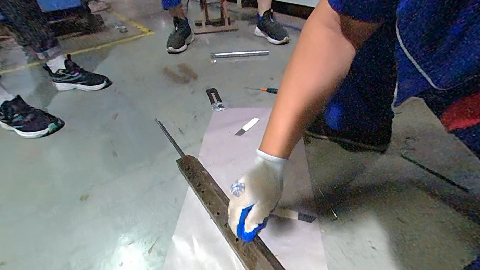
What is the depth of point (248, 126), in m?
0.676
